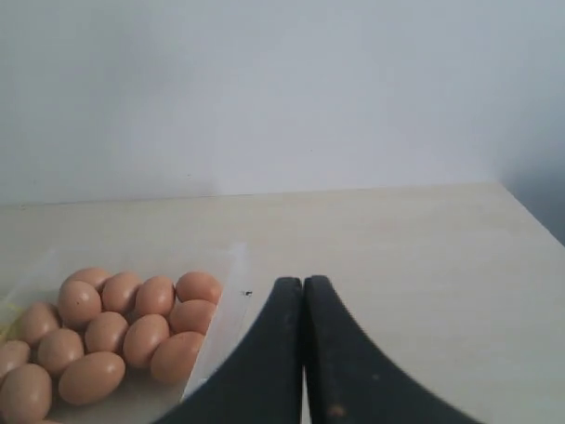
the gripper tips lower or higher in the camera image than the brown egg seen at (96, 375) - higher
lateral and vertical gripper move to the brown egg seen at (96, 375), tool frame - 182 millimeters left / 239 millimeters down
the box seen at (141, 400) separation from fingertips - 405 millimeters
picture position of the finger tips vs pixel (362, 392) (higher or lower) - higher
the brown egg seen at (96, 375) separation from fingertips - 382 millimeters
